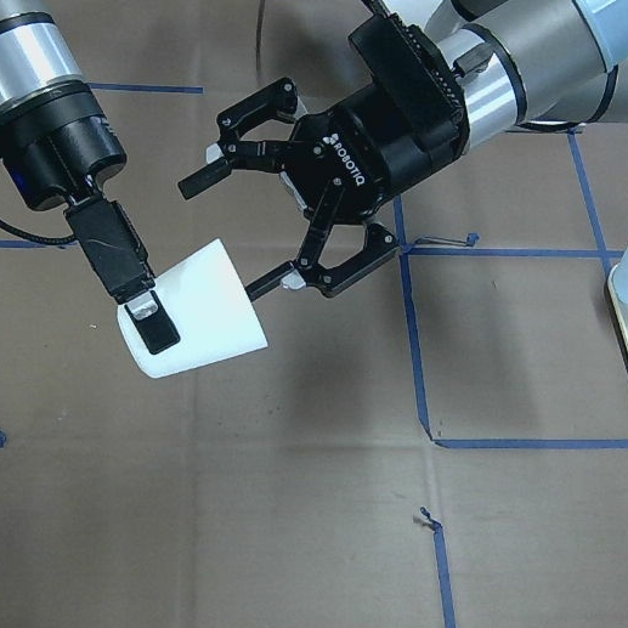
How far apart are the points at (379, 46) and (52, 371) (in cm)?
53.0
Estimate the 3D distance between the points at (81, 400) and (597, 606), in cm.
53.8
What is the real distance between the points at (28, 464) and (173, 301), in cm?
36.4
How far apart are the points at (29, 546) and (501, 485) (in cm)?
46.3
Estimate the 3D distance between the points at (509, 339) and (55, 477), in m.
0.506
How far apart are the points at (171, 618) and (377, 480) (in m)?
0.237
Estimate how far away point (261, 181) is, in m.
1.029
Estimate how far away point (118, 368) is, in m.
0.893
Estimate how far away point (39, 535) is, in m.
0.800
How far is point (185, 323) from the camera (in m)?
0.553
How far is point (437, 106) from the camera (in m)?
0.485
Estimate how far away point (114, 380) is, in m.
0.882
